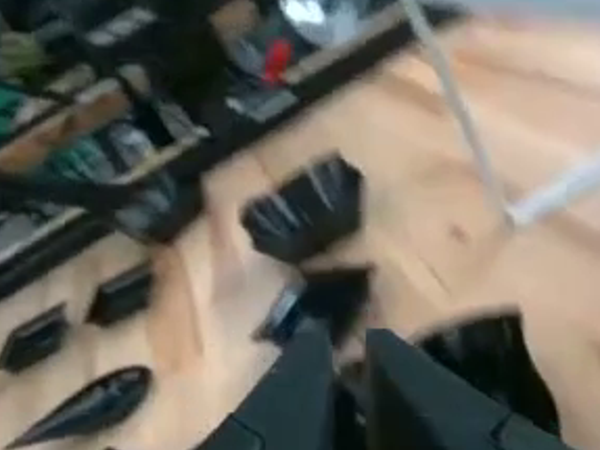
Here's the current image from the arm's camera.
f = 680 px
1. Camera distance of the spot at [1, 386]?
Approximately 55.5cm.
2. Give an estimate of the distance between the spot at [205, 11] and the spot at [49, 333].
Somewhere around 29.5cm.
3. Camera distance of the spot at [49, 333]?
The camera is 56.7cm from the spot at [49, 333].
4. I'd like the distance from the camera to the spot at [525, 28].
About 62.6cm from the camera.
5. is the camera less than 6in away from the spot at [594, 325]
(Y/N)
N
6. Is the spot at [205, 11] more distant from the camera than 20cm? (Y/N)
Y
